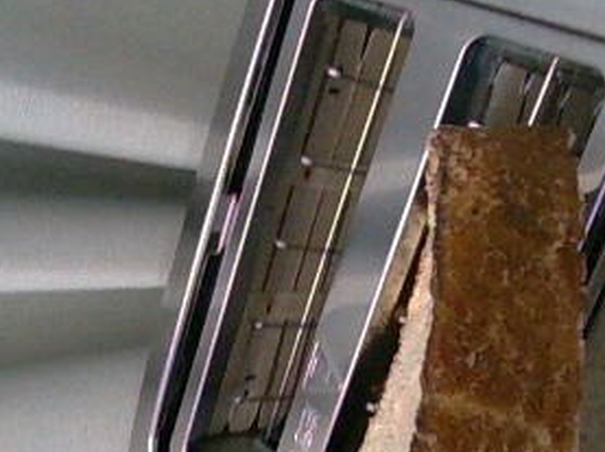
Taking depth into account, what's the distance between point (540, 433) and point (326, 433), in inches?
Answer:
5.7 in
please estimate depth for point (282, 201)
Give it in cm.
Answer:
23.7 cm
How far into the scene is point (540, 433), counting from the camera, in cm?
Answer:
7.5 cm
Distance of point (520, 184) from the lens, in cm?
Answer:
8.8 cm
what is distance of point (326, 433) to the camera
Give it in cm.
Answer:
21.4 cm
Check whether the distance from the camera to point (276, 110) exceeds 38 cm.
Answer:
no
